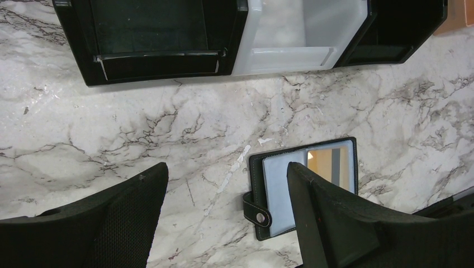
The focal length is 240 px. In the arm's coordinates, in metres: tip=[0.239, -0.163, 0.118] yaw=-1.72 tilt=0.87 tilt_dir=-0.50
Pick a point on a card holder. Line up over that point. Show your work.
Card holder: pixel (257, 214)
Going straight down, the gripper lands at: (191, 148)
Gap right in the image ≈ 0.059 m
Gap up in the image ≈ -0.068 m
Image right, in the arm's axes = (cos(yaw), sin(yaw)) = (cos(-1.72), sin(-1.72)) = (-0.149, -0.989)
Image up, in the arm's axes = (-sin(yaw), cos(yaw)) = (0.989, -0.149)
Move = gap right × image right + gap up × image up = 0.059 × (-0.149, -0.989) + (-0.068) × (0.989, -0.149) = (-0.076, -0.048) m
Target = tip + move = (0.239, -0.163) + (-0.076, -0.048) = (0.163, -0.211) m
Length of the move = √((-0.076)² + (-0.048)²) = 0.090 m
Lined up to begin with (within 0.02 m)? 0.090 ≥ 0.02, so no
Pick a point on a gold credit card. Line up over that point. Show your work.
Gold credit card: pixel (328, 160)
Going straight down, the gripper lands at: (191, 148)
Gap right in the image ≈ 0.170 m
Gap up in the image ≈ -0.023 m
Image right, in the arm's axes = (cos(yaw), sin(yaw)) = (cos(-1.72), sin(-1.72)) = (-0.149, -0.989)
Image up, in the arm's axes = (-sin(yaw), cos(yaw)) = (0.989, -0.149)
Move = gap right × image right + gap up × image up = 0.170 × (-0.149, -0.989) + (-0.023) × (0.989, -0.149) = (-0.048, -0.165) m
Target = tip + move = (0.239, -0.163) + (-0.048, -0.165) = (0.191, -0.328) m
Length of the move = √((-0.048)² + (-0.165)²) = 0.172 m
Lined up to begin with (within 0.02 m)? 0.172 ≥ 0.02, so no
